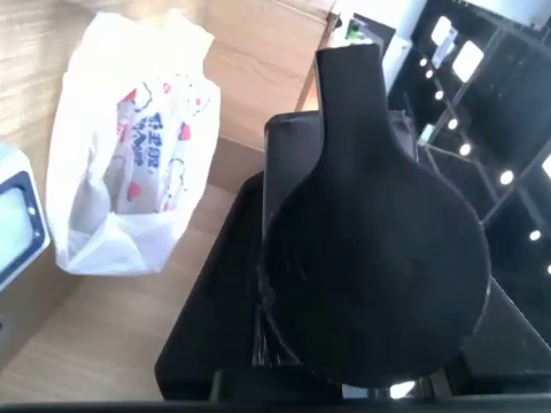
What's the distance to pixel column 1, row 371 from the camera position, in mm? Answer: 526 millimeters
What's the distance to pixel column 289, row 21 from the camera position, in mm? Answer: 776 millimeters
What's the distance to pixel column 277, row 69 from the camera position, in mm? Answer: 829 millimeters
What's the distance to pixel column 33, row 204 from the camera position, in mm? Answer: 351 millimeters
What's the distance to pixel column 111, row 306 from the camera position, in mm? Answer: 649 millimeters
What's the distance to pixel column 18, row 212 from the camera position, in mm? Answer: 336 millimeters
